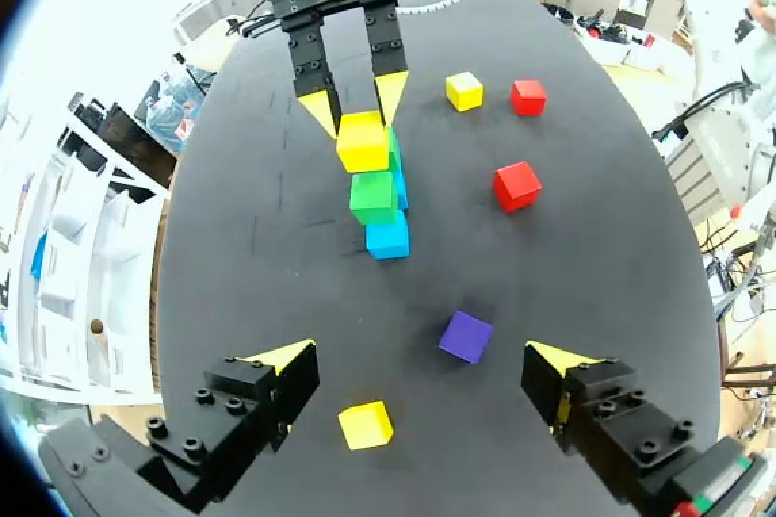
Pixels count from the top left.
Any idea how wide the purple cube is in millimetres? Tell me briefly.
Edge to edge, the purple cube spans 31 millimetres.
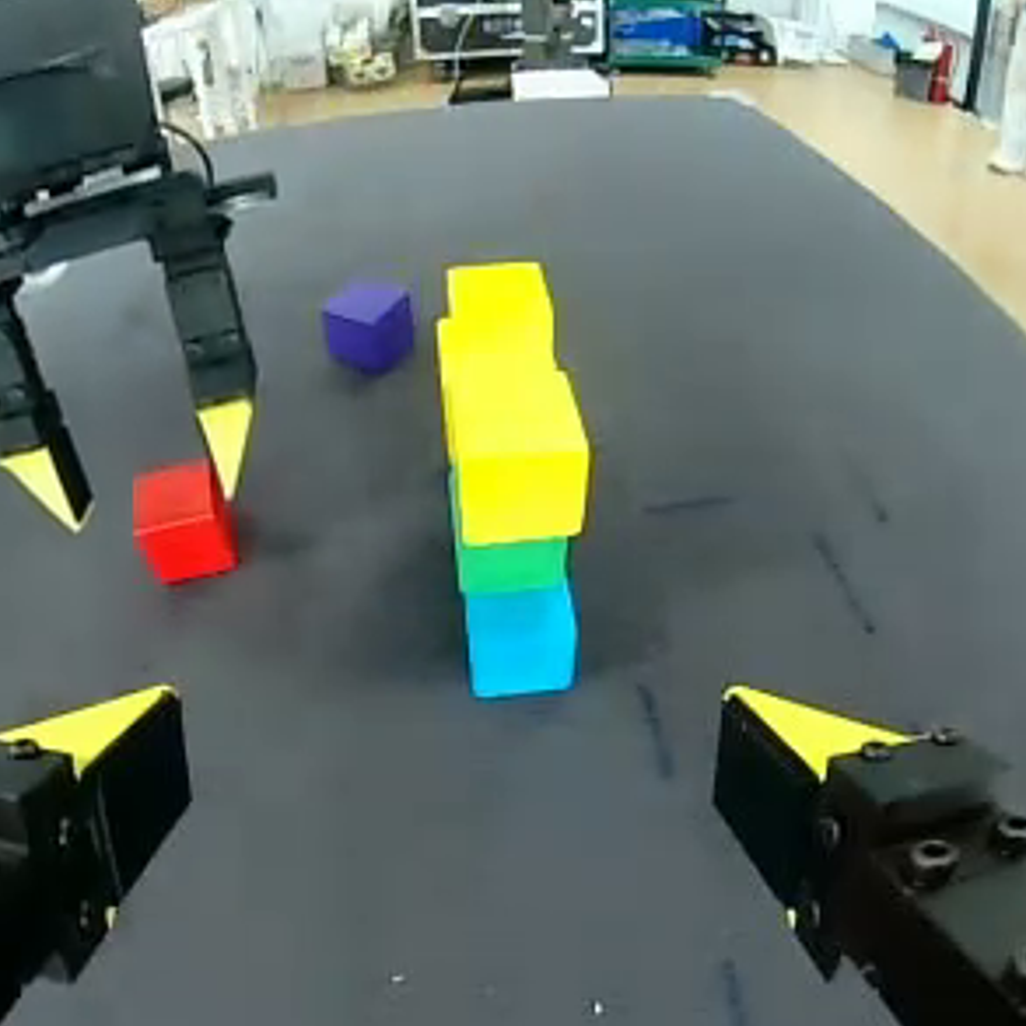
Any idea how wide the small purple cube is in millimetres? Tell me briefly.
Edge to edge, the small purple cube spans 42 millimetres.
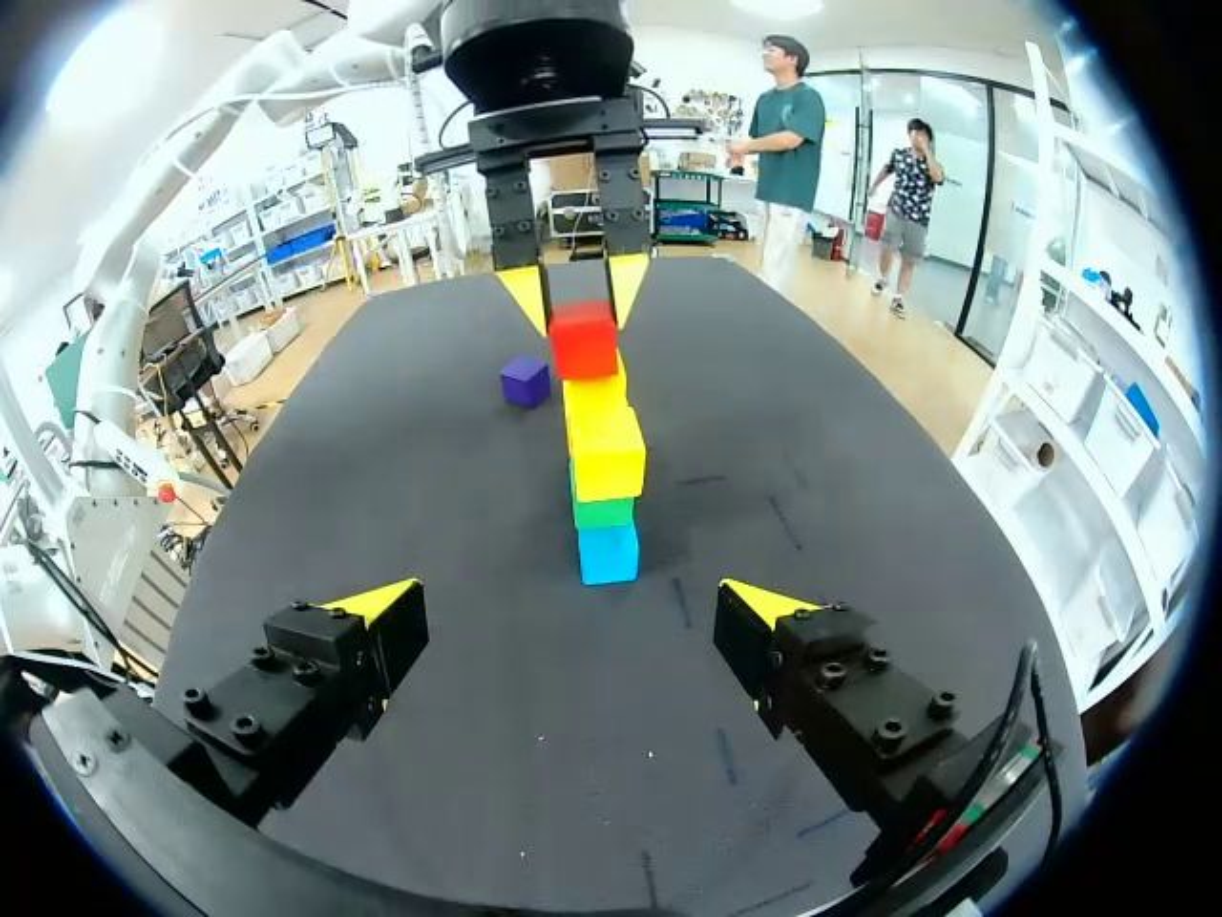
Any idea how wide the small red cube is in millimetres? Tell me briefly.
Edge to edge, the small red cube spans 31 millimetres.
